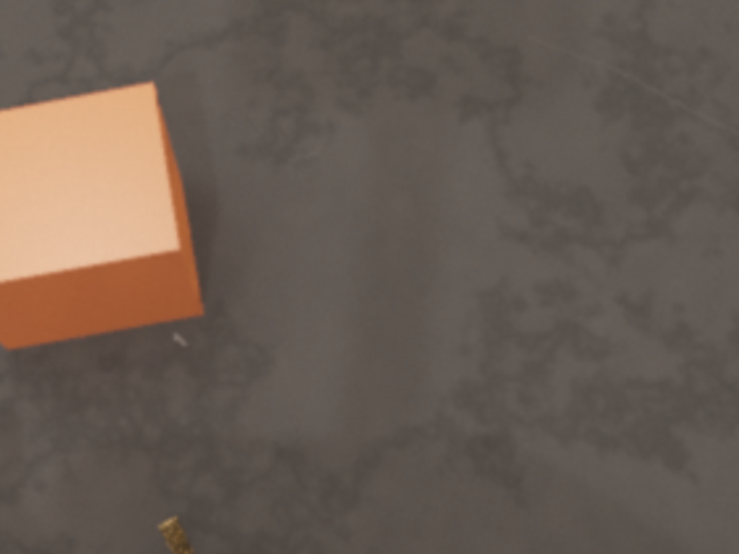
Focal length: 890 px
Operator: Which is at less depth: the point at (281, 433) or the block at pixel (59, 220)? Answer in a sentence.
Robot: Of the two, the point at (281, 433) and the block at pixel (59, 220), the one nearest the camera is the block at pixel (59, 220).
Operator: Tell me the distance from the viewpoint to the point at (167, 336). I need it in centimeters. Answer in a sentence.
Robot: In camera coordinates, the point at (167, 336) has a depth of 20.7 cm.
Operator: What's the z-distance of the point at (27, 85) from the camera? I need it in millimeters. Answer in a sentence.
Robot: The point at (27, 85) appears at a camera distance of 222 mm.
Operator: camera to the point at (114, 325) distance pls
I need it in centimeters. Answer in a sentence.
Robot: The point at (114, 325) is at a depth of 20.2 cm.
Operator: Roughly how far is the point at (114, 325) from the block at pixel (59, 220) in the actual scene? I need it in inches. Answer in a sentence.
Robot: From the point at (114, 325) to the block at pixel (59, 220) it is 1.9 in.
